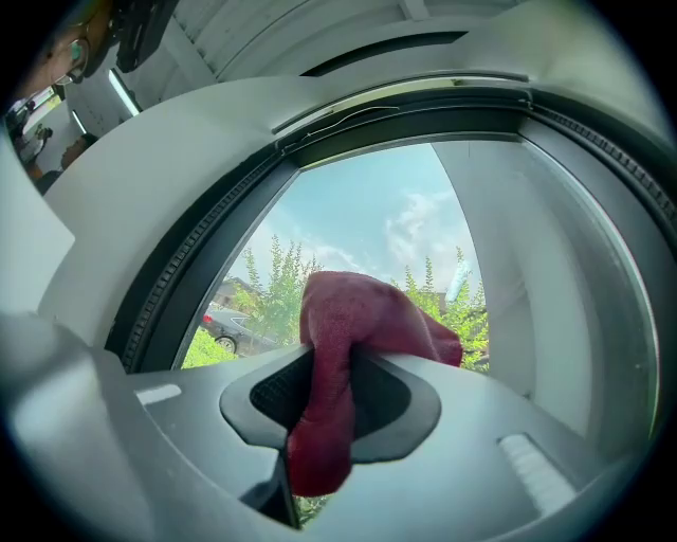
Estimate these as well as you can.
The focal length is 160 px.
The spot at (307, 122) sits 36 centimeters from the camera.
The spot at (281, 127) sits 40 centimeters from the camera.
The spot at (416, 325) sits 10 centimeters from the camera.
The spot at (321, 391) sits 9 centimeters from the camera.
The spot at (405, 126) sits 30 centimeters from the camera.
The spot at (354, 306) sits 10 centimeters from the camera.
